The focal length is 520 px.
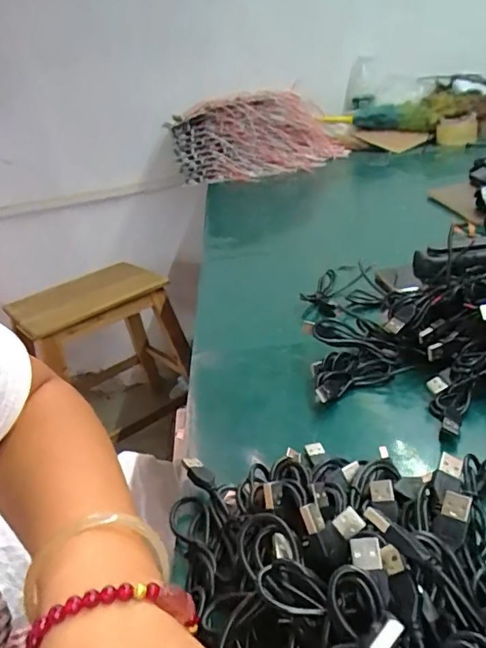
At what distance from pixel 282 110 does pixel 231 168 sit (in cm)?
18.3

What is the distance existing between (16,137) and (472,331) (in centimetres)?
151.0

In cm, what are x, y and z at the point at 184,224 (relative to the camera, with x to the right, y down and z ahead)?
(-16.0, -27.4, 142.7)

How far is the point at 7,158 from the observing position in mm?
1559

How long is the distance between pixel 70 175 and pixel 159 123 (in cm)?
38.3

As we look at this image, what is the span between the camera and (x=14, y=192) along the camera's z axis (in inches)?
62.63

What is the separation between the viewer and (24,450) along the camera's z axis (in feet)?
0.991

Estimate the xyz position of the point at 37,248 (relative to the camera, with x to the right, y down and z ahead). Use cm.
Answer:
(-64.6, -23.7, 163.3)

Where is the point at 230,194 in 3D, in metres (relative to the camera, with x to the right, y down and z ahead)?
(-0.028, -0.285, 1.140)

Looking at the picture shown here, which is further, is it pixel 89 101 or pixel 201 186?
pixel 89 101

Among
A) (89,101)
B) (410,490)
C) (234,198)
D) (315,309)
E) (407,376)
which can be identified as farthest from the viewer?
(89,101)

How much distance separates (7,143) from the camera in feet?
5.076

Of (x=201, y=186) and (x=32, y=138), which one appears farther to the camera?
(x=32, y=138)

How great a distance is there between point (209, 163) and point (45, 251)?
0.670 m

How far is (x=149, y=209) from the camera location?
1477 mm

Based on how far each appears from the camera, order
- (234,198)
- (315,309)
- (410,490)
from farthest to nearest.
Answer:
(234,198) → (315,309) → (410,490)

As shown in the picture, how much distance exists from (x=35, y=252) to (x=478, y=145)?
4.307 ft

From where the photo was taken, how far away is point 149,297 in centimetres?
135.3

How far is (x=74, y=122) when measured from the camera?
1.501 meters

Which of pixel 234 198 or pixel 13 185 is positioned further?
pixel 13 185

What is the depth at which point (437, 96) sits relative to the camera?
1.392 m

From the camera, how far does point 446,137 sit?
1.353 meters

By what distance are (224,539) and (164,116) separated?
48.28 inches
